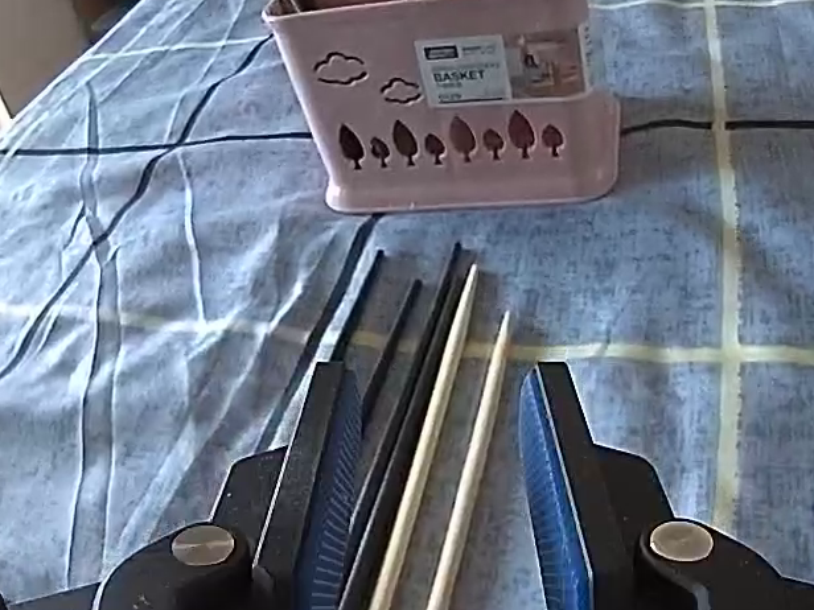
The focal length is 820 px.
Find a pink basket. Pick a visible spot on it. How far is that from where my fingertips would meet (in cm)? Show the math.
Where the fingertips would meet: pixel (440, 409), depth ≈ 12.9 cm
Pink basket: pixel (464, 94), depth ≈ 36.2 cm
Forward = object depth − fingertip depth = 36.2 − 12.9 = 23.3 cm
Right of the fingertips ≈ 1.3 cm
Down from the fingertips ≈ -7.7 cm
Straight-line distance = √(forward² + right² + down²) = √(23.3² + 1.3² + (-7.7)²) = 24.6 cm
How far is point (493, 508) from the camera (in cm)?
25.3
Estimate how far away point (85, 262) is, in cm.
42.2
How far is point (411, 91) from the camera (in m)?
0.367
